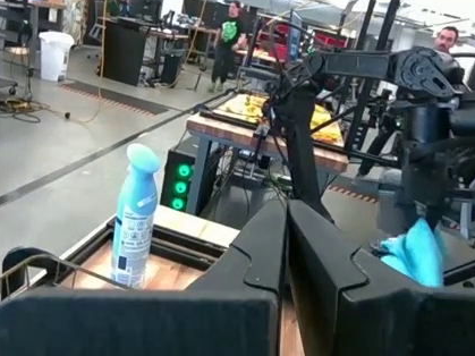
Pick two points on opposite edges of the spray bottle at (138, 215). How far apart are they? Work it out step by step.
Real size ~ 5.4 cm
Edge pixels: (117, 212), (152, 218)
Size in the image = sqrt((152 - 117)**2 + (218 - 212)**2) = 36 px
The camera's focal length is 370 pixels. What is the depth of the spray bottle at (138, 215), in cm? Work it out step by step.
Depth = focal length * real size / size in the image = 370 * 5.4 / 36 = 55.5 cm
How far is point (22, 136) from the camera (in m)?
3.251
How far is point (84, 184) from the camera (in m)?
2.696
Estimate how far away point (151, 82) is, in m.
5.676
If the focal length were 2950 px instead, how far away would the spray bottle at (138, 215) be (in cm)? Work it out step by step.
Depth = focal length * real size / size in the image = 2950 * 5.4 / 36 = 442.5 cm
